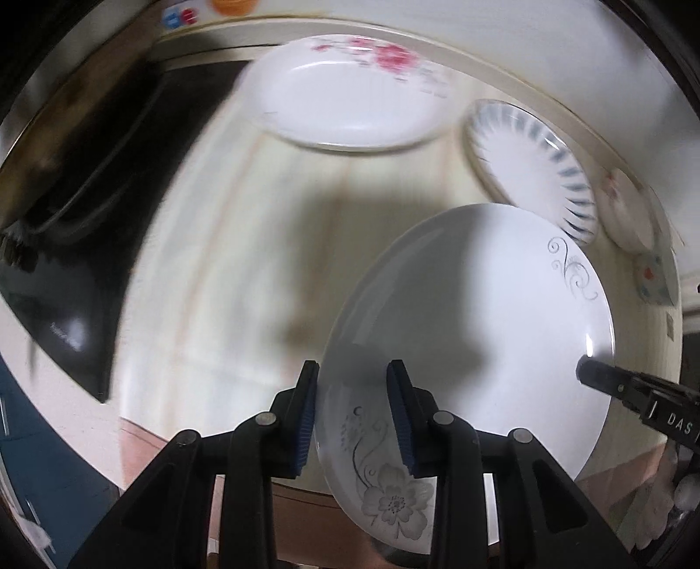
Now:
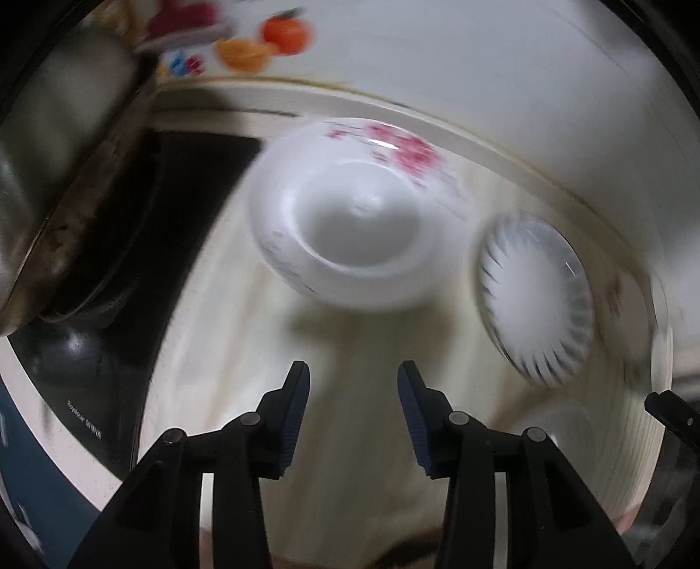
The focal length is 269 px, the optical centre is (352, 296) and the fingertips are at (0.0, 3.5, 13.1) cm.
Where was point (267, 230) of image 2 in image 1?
[263, 111]
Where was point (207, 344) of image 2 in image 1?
[196, 214]
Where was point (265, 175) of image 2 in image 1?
[258, 76]
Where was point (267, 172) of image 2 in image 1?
[260, 74]
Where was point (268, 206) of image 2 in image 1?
[262, 96]
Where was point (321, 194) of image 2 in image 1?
[310, 87]
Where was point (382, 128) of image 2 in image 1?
[363, 40]
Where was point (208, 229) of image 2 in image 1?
[201, 128]
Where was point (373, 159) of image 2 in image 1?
[355, 64]
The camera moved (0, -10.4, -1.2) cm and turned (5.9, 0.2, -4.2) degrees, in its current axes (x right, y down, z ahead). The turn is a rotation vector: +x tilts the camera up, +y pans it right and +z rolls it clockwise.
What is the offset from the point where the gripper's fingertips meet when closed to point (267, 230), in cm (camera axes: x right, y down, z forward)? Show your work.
In image 1: (263, 111)
Lens distortion: too large to triangulate
Depth ≈ 23.5 cm
Right of the camera ≈ -7.8 cm
Down from the camera ≈ -6.2 cm
From the fingertips = (right, down, depth) - fingertips = (-7.8, -6.2, 23.5) - (0.0, 3.5, 13.1) = (-7.8, -9.7, 10.4) cm
Between the fingers? no
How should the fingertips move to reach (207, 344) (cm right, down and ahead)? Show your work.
In image 1: (196, 214)
Lens distortion: too large to triangulate
Depth ≈ 21.5 cm
Right of the camera ≈ -13.1 cm
Down from the camera ≈ 4.3 cm
From the fingertips = (right, down, depth) - fingertips = (-13.1, 4.3, 21.5) - (0.0, 3.5, 13.1) = (-13.1, 0.8, 8.4) cm
Between the fingers? no
